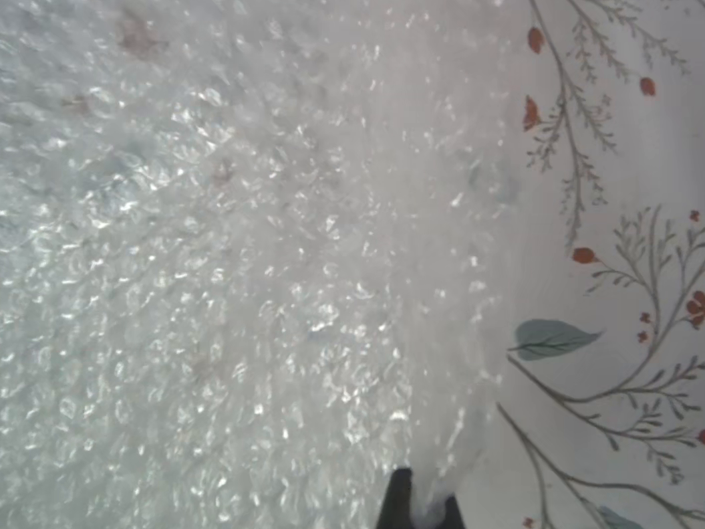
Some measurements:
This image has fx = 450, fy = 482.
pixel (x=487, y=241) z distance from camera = 0.157 m
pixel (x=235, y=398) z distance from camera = 0.163 m
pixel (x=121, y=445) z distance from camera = 0.166 m
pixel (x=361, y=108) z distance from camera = 0.155 m
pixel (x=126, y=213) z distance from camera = 0.160 m
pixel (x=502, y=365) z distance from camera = 0.162 m
